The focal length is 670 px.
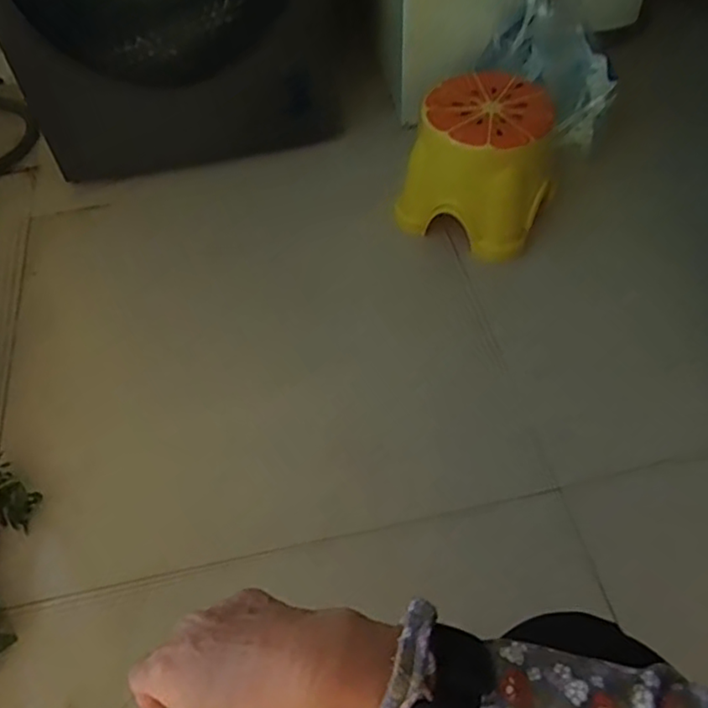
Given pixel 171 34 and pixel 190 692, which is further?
pixel 171 34

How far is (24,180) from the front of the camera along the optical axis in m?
1.472

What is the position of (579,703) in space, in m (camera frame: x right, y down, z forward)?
(0.098, 0.152, 0.290)

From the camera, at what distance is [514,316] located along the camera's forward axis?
1.176 meters

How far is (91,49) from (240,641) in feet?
3.834

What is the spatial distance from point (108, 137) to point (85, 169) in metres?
0.109

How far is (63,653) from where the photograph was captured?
0.874 m

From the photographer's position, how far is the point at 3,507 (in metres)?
0.968

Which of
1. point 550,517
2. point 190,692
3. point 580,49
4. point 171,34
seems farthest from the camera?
point 580,49

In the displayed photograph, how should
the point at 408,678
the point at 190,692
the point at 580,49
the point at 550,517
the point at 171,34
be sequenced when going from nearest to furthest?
the point at 408,678 < the point at 190,692 < the point at 550,517 < the point at 171,34 < the point at 580,49

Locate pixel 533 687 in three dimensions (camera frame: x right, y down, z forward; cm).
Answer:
(8.1, 15.0, 30.1)

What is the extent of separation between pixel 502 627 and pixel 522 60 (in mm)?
998

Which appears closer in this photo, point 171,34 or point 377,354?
point 171,34

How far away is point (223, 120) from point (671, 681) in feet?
4.134

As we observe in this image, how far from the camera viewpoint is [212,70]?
1252 millimetres

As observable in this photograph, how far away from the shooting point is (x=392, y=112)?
151.2cm

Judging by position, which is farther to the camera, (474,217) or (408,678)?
(474,217)

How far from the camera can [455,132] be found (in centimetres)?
113.7

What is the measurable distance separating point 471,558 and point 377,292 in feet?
1.959

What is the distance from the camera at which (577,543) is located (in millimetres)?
954

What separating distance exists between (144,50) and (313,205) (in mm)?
428

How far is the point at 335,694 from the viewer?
0.296 meters

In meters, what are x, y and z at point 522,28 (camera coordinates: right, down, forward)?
(0.302, -0.584, 1.199)
